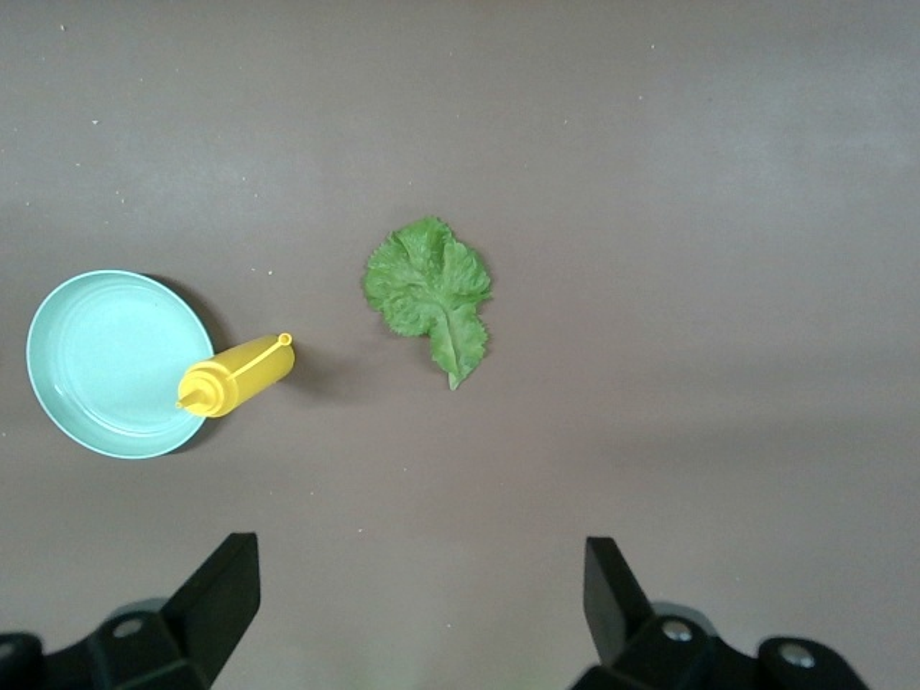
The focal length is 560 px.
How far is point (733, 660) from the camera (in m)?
0.10
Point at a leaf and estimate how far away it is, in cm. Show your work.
Position in the image: (430, 293)
Edges: (384, 241), (486, 343)
Apparent size = √((486 − 384)² + (343 − 241)²) = 144 px
Actual size ≈ 14.4 cm
Distance = focal length × actual size / apparent size = 560 × 14.4 / 144 = 56.0 cm
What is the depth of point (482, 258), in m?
0.56
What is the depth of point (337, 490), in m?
0.61
